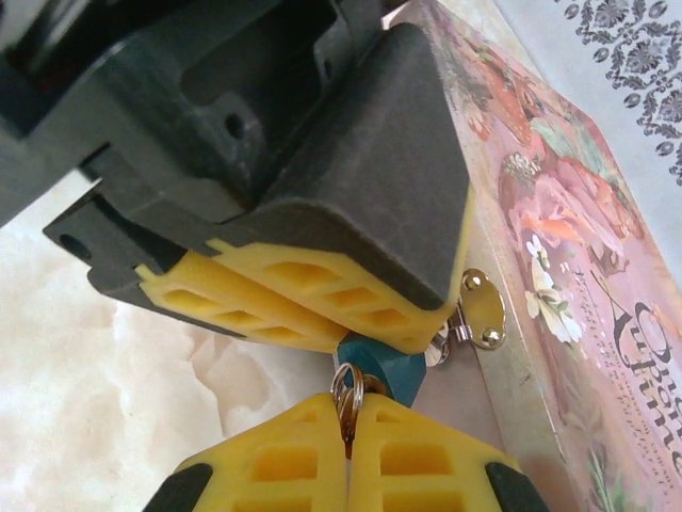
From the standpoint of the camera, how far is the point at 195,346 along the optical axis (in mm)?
180

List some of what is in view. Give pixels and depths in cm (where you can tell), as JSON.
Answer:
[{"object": "tin", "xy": [554, 245]}, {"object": "key", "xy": [346, 393], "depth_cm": 8.8}, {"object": "teal padlock", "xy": [380, 377], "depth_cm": 9.4}]

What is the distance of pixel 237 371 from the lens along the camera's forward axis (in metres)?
0.18

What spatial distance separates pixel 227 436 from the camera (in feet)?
0.56

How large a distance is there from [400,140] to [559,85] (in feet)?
1.68

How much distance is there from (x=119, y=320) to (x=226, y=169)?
0.500 ft

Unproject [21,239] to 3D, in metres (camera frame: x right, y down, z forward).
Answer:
(-0.127, -0.008, 0.165)

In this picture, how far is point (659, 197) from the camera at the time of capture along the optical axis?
1.423 feet

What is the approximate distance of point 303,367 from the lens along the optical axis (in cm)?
19.9

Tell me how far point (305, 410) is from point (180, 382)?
0.11m

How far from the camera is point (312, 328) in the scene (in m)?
0.09

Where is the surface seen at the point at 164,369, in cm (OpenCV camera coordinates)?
(-7.2, 4.5, 17.0)

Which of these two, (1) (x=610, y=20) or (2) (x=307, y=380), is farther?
(1) (x=610, y=20)

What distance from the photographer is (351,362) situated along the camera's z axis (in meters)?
0.10

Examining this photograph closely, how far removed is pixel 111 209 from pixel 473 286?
0.301 ft

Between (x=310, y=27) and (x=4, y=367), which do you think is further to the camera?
(x=4, y=367)

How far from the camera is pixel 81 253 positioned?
7.4 centimetres

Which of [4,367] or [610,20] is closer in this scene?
[4,367]
